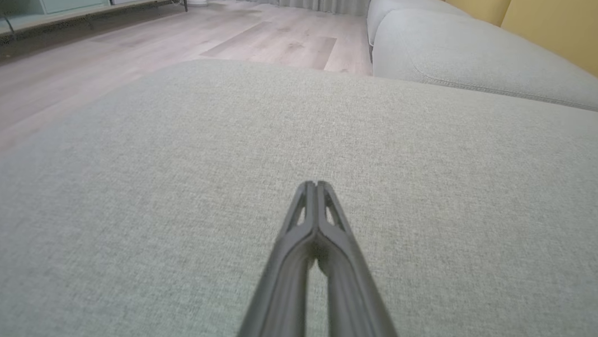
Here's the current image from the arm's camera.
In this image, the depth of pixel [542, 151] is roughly 24.6 cm.
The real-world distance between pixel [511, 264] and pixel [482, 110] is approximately 22.4 cm.
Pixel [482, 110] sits 31.5 cm from the camera.
